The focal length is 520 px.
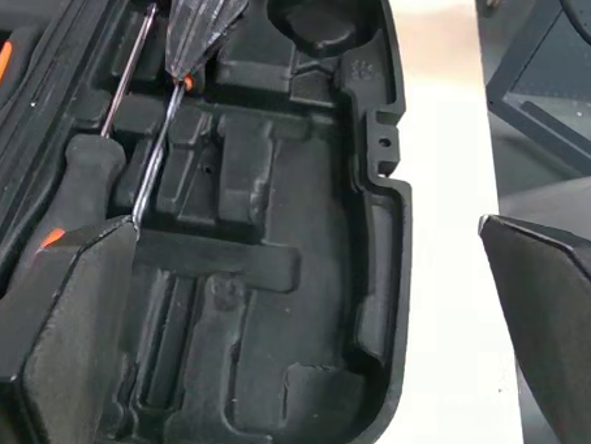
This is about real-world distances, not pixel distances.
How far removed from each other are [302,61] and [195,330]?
140mm

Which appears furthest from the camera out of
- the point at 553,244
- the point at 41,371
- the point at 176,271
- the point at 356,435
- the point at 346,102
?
the point at 346,102

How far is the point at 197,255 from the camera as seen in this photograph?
0.630 ft

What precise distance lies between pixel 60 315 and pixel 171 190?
0.426 ft

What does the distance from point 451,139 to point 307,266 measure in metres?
0.104

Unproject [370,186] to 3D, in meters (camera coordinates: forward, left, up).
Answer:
(0.196, -0.028, 0.013)

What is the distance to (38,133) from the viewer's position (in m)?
0.186

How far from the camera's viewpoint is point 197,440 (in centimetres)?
14.4

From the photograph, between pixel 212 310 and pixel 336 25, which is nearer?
pixel 212 310

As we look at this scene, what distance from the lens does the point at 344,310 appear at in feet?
0.624

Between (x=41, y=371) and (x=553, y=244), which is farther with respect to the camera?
(x=553, y=244)

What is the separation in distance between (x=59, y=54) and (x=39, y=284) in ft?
0.577

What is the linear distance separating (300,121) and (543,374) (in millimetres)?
173

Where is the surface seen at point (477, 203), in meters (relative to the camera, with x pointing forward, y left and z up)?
(0.233, -0.080, 0.008)

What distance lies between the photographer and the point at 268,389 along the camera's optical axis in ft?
0.557

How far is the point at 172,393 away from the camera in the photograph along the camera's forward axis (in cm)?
15.4

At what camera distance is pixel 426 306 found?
0.201 m

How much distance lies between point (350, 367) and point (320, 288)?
0.032 meters

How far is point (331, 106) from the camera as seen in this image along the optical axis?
23.7 centimetres

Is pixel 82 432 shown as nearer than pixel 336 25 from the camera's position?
Yes

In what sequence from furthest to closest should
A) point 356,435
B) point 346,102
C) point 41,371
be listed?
point 346,102, point 356,435, point 41,371

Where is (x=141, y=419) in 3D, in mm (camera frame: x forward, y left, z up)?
(147, 44, -57)

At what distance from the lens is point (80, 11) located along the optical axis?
227 millimetres
